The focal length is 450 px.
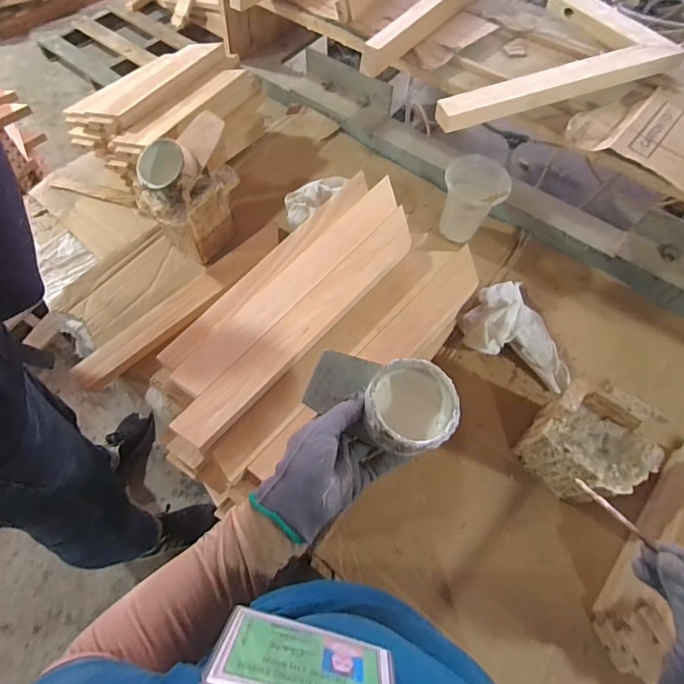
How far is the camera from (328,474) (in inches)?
15.87

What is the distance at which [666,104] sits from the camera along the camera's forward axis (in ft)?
2.324

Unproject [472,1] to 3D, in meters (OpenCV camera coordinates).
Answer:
(0.269, -0.706, 0.856)

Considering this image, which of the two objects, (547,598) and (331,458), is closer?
(331,458)

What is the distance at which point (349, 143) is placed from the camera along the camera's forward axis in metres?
0.992

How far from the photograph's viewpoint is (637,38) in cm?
76.6

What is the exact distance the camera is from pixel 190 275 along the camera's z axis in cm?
84.4

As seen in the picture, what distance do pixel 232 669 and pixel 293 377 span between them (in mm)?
347

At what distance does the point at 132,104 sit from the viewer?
77.9 centimetres

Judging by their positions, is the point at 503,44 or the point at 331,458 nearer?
the point at 331,458

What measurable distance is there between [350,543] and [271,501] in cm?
34.3

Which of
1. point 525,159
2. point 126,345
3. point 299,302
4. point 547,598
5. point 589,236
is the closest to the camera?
point 299,302

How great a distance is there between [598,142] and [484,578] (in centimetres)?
65.1

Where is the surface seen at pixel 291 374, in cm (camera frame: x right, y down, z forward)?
(-6.7, 3.7, 58.1)

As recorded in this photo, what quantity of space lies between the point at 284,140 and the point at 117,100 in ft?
1.183

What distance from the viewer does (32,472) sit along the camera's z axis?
0.605 metres

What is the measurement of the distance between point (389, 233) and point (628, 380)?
47.8 cm

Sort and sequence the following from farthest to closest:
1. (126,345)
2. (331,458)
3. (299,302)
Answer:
(126,345), (299,302), (331,458)

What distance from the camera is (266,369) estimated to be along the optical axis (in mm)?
559

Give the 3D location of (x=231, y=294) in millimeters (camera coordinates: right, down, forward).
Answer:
(-156, -69, 617)

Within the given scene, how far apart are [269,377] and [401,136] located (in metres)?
0.714

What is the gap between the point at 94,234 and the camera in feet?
2.880

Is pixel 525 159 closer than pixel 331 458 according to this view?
No
